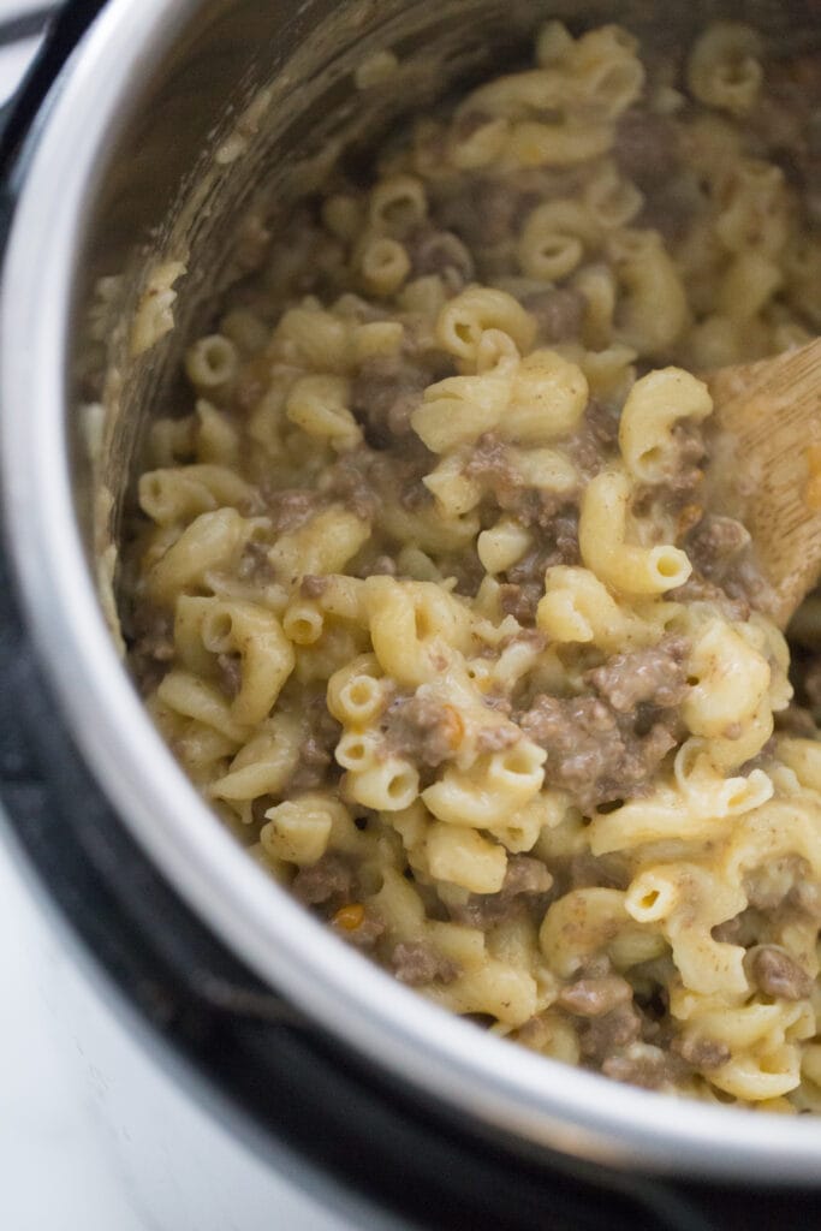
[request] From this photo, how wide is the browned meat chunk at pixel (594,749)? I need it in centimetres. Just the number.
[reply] 1.9
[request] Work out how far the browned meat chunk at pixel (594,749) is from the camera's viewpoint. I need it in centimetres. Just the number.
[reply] 40.0
